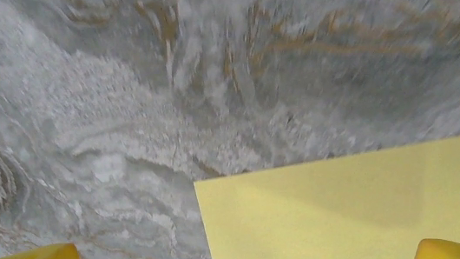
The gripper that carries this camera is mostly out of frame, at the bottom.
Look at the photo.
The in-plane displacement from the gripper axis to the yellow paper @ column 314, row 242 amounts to 2.9 cm to the right and 3.3 cm down.
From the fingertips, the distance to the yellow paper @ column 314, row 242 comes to 6.0 cm.
